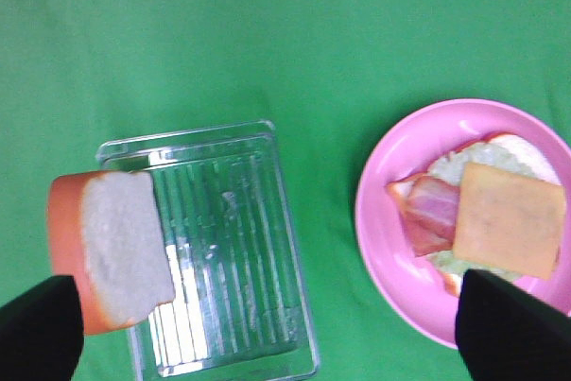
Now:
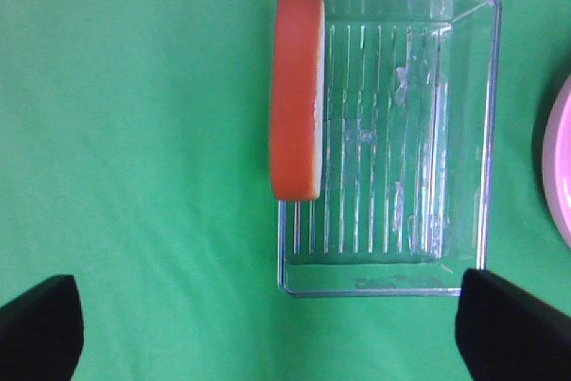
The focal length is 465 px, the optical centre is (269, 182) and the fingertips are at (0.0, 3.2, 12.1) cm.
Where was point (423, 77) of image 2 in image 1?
[247, 195]
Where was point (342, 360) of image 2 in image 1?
out of view
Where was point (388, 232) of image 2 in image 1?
[247, 331]
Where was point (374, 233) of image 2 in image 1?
[235, 334]
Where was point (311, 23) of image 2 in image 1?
[74, 201]
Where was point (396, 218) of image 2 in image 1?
[252, 317]
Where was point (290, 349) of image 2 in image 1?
out of view
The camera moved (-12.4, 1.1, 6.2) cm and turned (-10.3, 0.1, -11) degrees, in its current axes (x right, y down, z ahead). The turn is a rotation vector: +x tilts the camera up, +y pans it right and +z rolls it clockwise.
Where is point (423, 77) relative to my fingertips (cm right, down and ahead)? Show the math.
Match in image 1: (247, 195)
Lens distortion: small
With the camera's turn undone = (247, 195) rotated by (10.3, -0.1, 11) degrees = (252, 107)
Disparity in x = 252 - 423 = -171 px
Pixels from centre = 252 - 269 = -17 px
Depth = (focal length * move right - pixels from centre * move ahead) / disparity = (465 * (-12.4) - (-17) * 6.2) / (-171) = (-5766 - (-105.4)) / (-171) = -5660.6 / (-171) = 33.1 cm
Right of the camera ≈ 10.8 cm
Down from the camera ≈ -7.4 cm
Offset = (right, down, depth) - fingertips = (10.8, -7.4, 33.1) - (0.0, 3.2, 12.1) = (10.8, -10.6, 21.0) cm
Would closing now pinch that exact spot? no
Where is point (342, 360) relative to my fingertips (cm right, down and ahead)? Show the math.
Match in image 1: out of view, so can't triangulate
Depth ≈ 35.3 cm
Right of the camera = (x - centre x) * depth / focal length = (342 - 269) * 35.3 / 465 = 5.5 cm
Down from the camera = (y - centre y) * depth / focal length = (360 - 182) * 35.3 / 465 = 13.5 cm
Offset = (right, down, depth) - fingertips = (5.5, 13.5, 35.3) - (0.0, 3.2, 12.1) = (5.5, 10.3, 23.2) cm
Would closing now pinch that exact spot? no
